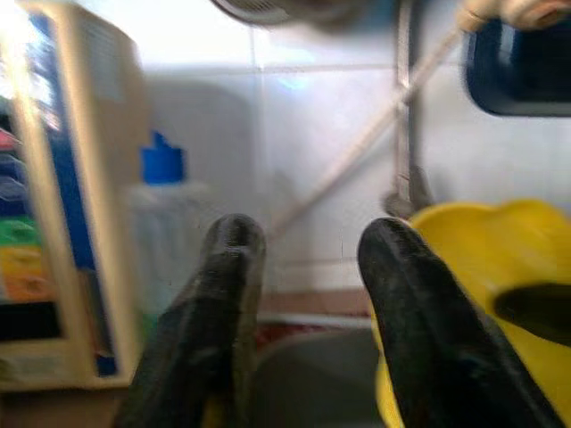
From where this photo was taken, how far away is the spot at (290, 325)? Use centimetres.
Looks like 40.1 cm.

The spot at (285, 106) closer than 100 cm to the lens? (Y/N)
Y

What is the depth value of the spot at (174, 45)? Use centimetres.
40.6 cm.

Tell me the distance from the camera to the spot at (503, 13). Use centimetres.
The camera is 25.0 cm from the spot at (503, 13).

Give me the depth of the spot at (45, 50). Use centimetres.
It's about 22.3 cm away.

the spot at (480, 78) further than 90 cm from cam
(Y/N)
N

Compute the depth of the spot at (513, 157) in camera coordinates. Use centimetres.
Depth: 46.7 cm.

